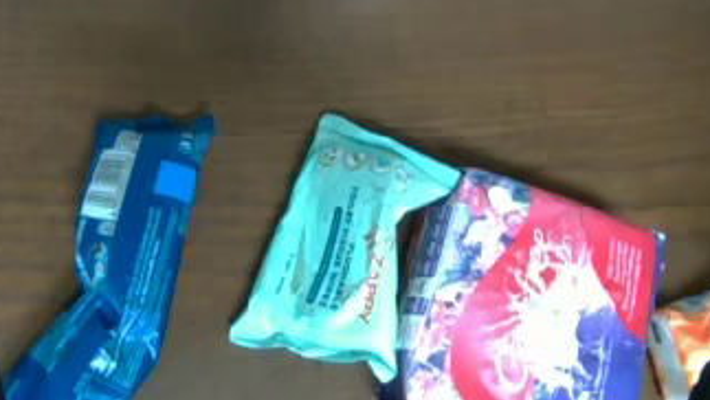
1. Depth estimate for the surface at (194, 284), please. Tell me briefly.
The distance between the lens and the surface at (194, 284) is 35.9 cm.
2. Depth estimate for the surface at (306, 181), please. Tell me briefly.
The distance between the lens and the surface at (306, 181) is 37.2 cm.
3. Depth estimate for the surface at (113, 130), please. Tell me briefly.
The distance between the lens and the surface at (113, 130) is 35.2 cm.
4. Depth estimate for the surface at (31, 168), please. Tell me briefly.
The distance between the lens and the surface at (31, 168) is 35.2 cm.
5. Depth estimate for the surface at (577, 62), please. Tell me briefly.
The distance between the lens and the surface at (577, 62) is 45.8 cm.
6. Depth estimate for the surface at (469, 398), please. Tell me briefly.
The distance between the lens and the surface at (469, 398) is 32.4 cm.
